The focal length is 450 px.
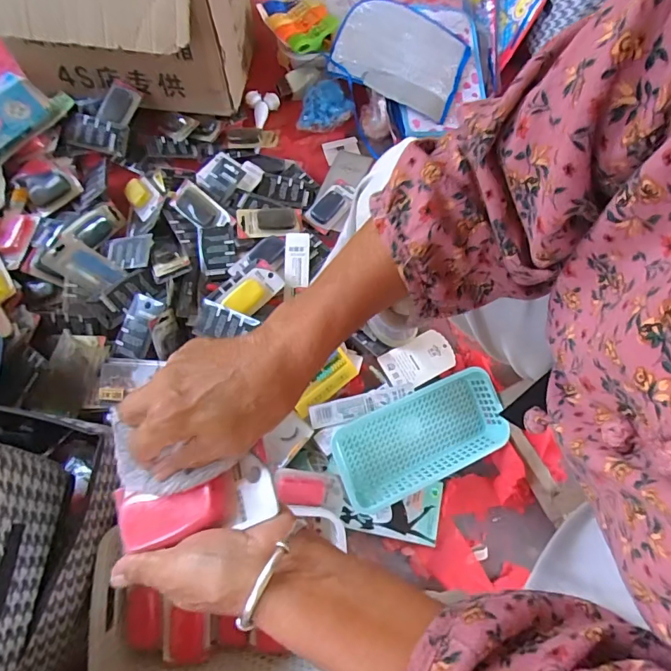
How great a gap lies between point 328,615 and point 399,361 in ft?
1.751

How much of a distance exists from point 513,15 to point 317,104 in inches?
18.62

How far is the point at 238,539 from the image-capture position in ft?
0.901

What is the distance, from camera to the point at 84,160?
2.742 ft

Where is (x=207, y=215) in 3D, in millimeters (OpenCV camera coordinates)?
(-216, -207, 767)

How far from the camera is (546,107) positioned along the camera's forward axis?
0.222m

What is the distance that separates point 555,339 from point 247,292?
506mm

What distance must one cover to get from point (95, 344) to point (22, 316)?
0.113 metres

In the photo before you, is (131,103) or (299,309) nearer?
(299,309)

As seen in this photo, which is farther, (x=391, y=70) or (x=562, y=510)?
(x=391, y=70)

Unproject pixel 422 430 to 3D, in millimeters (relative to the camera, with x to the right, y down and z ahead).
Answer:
(141, 149, 717)

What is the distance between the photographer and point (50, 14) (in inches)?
25.26

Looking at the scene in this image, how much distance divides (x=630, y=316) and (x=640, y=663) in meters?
0.173

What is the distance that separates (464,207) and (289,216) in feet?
1.753

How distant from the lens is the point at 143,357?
70.1 centimetres

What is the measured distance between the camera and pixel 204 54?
75.3cm

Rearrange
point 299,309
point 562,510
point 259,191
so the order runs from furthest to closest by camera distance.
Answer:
point 259,191, point 562,510, point 299,309

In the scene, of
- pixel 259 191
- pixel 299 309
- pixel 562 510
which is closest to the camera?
pixel 299 309

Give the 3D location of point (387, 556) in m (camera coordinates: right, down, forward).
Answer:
(0.082, 0.330, 0.691)

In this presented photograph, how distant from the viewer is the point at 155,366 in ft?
2.278

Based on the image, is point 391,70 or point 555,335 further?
point 391,70

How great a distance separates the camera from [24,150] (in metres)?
0.831

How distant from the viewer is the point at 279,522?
0.925 feet
